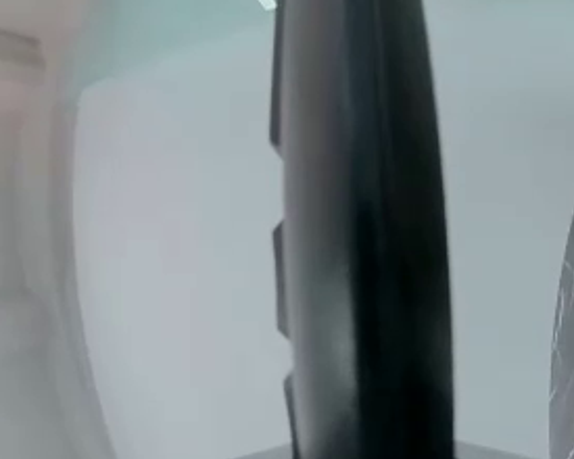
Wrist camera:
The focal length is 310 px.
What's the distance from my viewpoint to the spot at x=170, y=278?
42.4 in
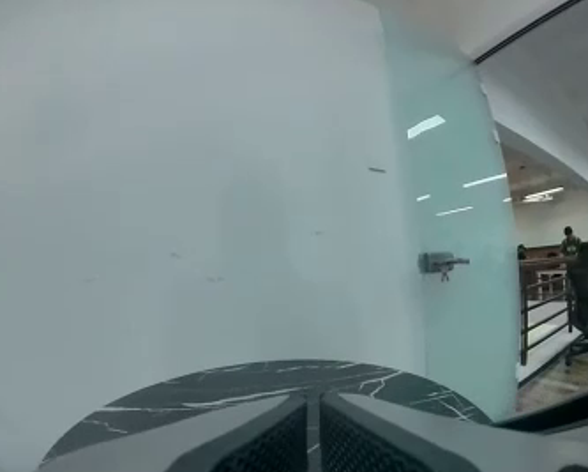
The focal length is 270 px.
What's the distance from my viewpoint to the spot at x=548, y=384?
54.8 in
